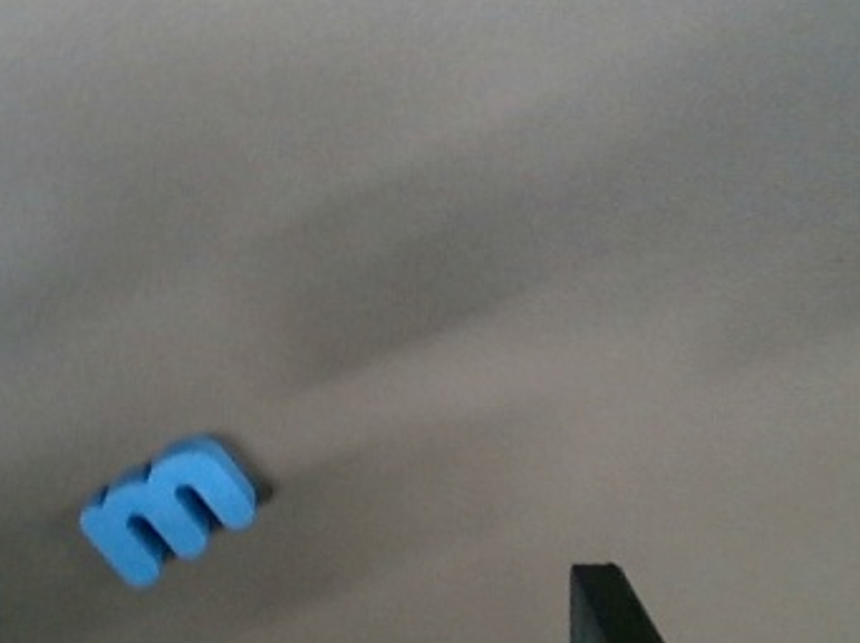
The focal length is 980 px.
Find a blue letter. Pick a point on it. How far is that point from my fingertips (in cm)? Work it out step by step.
Where the fingertips would meet: pixel (284, 581), depth ≈ 16.4 cm
Blue letter: pixel (195, 487), depth ≈ 22.1 cm
Ahead = object depth - fingertip depth = 22.1 - 16.4 = 5.7 cm
Right of the fingertips ≈ -2.4 cm
Down from the fingertips ≈ 0.0 cm
Straight-line distance = sqrt(ahead^2 + right^2 + down^2) = sqrt(5.7^2 + (-2.4)^2 + 0.0^2) = 6.2 cm
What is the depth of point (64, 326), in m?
0.217
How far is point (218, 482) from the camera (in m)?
0.221
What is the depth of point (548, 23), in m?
0.201
